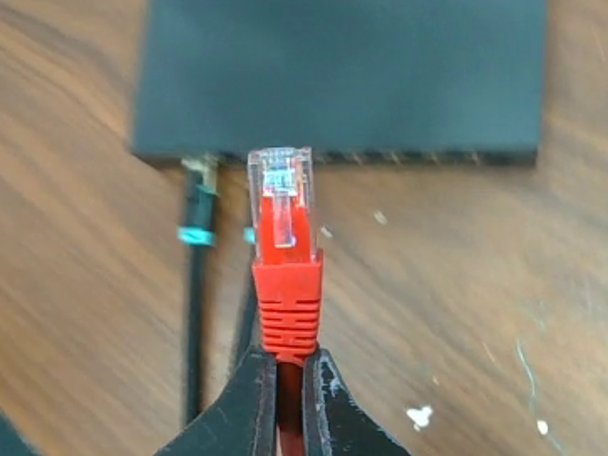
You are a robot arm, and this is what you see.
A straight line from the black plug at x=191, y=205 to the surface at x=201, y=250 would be two centimetres long.
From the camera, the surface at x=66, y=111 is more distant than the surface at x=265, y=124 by six centimetres.
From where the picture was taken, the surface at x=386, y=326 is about twenty-five centimetres away.
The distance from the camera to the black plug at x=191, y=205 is twenty-seven centimetres.
